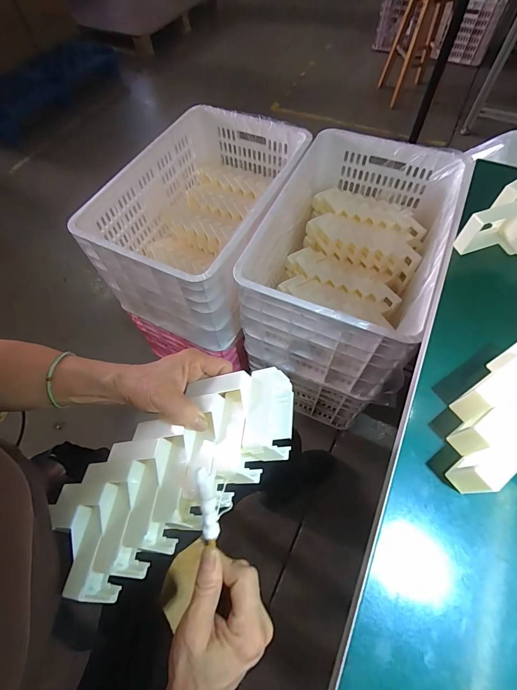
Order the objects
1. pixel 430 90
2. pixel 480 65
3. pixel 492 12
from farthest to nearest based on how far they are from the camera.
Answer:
pixel 480 65 → pixel 492 12 → pixel 430 90

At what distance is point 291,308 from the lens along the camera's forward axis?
620mm

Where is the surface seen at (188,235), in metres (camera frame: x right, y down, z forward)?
(-0.193, -0.302, 0.906)

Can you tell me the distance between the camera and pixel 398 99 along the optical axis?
6.134ft

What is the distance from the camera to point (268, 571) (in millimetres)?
895

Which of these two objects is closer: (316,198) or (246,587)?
(246,587)

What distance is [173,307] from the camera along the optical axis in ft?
2.545

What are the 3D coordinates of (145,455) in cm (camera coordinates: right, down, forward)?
(-10.8, 10.3, 32.6)

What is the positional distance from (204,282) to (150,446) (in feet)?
1.233

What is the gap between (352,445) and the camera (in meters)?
1.069

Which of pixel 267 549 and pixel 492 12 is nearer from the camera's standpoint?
pixel 267 549

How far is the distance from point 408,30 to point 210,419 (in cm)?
235.0

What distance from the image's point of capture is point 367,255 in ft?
2.801

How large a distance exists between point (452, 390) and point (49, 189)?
2.046 metres

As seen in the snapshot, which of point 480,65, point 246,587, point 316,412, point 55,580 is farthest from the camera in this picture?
point 480,65

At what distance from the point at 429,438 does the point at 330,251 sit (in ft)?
2.112

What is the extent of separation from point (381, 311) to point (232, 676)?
724 mm

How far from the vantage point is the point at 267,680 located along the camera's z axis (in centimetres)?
80.2

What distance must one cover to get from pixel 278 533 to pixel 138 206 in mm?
940

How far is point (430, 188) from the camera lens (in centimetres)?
84.6

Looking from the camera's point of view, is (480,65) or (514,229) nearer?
(514,229)

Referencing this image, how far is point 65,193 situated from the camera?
1726mm

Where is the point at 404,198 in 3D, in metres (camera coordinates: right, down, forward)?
(0.392, -0.397, 0.893)
